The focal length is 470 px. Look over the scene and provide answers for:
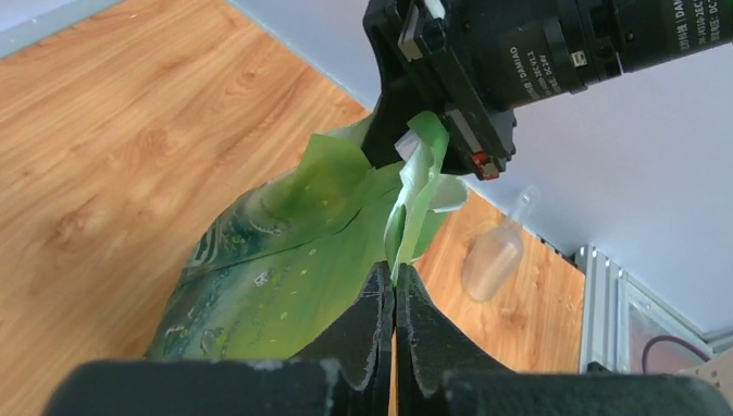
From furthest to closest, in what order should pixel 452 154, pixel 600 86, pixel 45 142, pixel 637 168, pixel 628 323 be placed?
1. pixel 628 323
2. pixel 637 168
3. pixel 600 86
4. pixel 45 142
5. pixel 452 154

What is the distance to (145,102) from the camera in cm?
49.5

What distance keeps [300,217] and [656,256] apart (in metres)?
0.669

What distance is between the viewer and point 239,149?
20.51 inches

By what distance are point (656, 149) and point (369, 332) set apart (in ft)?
2.168

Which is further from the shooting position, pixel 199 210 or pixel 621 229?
pixel 621 229

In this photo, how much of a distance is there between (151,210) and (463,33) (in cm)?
34.7

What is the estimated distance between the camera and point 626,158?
2.078 ft

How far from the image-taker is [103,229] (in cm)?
41.2

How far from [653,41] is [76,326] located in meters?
0.409

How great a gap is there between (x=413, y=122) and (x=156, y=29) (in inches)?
17.49

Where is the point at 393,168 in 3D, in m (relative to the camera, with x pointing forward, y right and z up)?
(0.257, 0.015, 0.022)

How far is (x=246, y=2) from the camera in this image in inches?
27.56

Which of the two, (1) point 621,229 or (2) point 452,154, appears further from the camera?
(1) point 621,229

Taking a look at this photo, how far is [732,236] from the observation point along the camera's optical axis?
64.9 cm

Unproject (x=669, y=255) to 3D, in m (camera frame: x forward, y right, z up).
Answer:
(0.708, 0.480, -0.075)

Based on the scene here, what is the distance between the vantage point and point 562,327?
0.619 meters

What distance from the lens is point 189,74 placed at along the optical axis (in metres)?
0.540

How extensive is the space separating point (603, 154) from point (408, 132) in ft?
1.665

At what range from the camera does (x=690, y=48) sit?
0.555 feet

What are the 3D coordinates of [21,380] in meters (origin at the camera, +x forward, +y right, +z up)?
(0.334, -0.237, -0.119)

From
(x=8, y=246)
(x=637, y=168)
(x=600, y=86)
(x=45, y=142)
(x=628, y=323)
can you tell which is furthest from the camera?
(x=628, y=323)

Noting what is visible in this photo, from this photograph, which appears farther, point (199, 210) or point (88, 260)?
point (199, 210)
